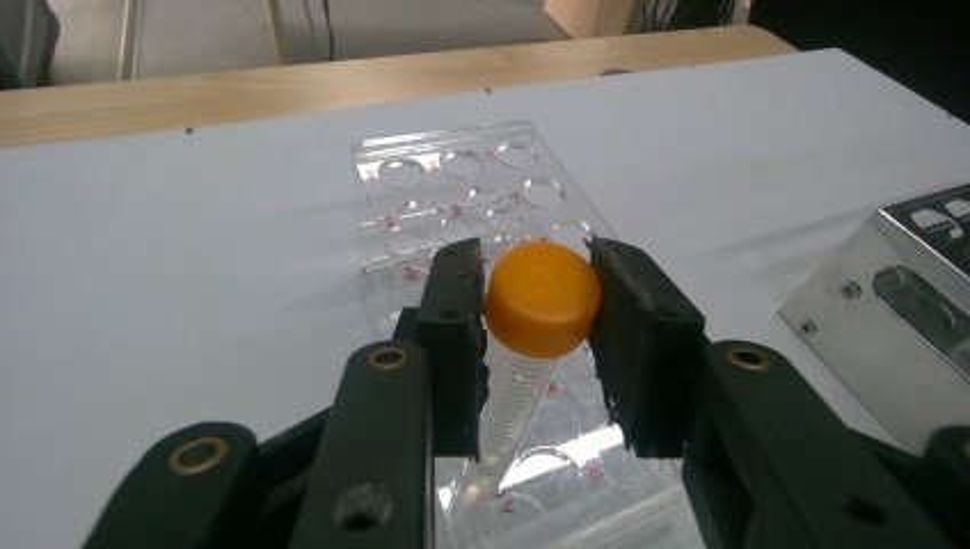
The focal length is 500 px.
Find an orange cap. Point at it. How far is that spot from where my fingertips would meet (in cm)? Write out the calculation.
Where the fingertips would meet: at (530, 302), depth ≈ 11.2 cm
Orange cap: at (543, 287), depth ≈ 8.1 cm
Forward = object depth - fingertip depth = 8.1 - 11.2 = -3.1 cm
Right of the fingertips ≈ -0.1 cm
Down from the fingertips ≈ -0.4 cm
Total distance = sqrt(forward^2 + right^2 + down^2) = sqrt((-3.1)^2 + (-0.1)^2 + (-0.4)^2) = 3.1 cm
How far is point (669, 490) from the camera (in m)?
0.11
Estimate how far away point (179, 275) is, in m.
0.23
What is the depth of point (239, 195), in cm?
26.6
